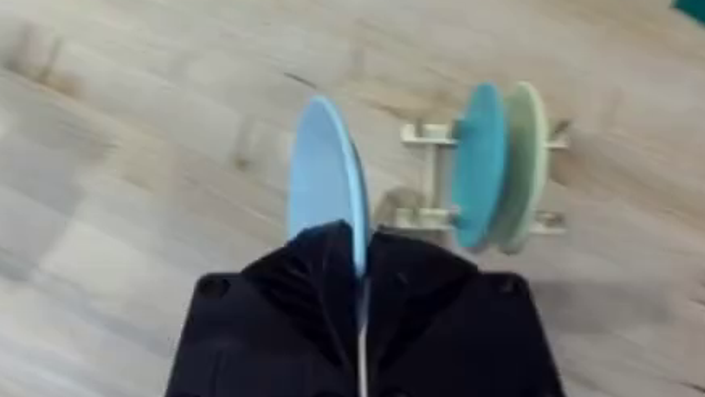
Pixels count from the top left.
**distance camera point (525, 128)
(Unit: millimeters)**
The depth is 362 millimeters.

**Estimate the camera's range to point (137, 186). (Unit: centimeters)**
Point (137, 186) sits about 49 centimeters away.

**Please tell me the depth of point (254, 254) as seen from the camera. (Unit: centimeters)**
Around 48 centimeters.

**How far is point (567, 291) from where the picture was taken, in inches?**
The camera is 18 inches from point (567, 291).

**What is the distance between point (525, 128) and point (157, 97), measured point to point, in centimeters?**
31 centimeters

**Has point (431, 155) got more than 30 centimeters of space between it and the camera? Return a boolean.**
true

